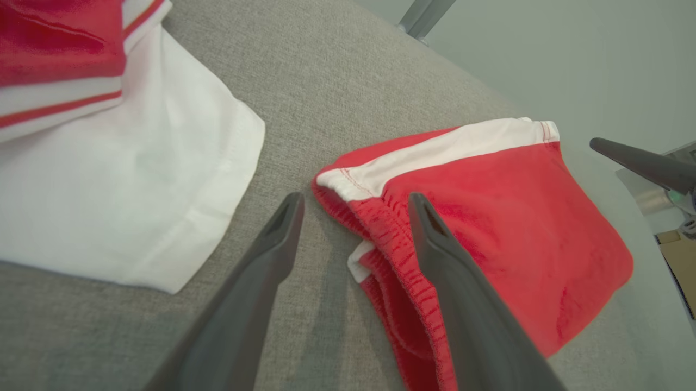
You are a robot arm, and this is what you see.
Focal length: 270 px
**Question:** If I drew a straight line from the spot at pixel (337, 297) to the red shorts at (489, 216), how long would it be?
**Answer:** It comes to 12.3 cm.

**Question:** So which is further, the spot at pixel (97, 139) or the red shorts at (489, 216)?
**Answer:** The red shorts at (489, 216) is the more distant one.

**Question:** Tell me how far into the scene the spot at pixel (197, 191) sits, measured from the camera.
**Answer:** Somewhere near 11.3 cm.

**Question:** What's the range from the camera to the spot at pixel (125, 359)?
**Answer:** Around 9.1 cm.

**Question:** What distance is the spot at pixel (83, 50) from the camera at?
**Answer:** That's 9.4 cm.

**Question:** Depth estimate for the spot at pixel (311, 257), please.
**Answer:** It's 13.4 cm away.

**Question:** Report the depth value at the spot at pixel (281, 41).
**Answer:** About 18.5 cm from the camera.

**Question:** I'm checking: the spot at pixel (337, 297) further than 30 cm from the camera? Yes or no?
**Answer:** no

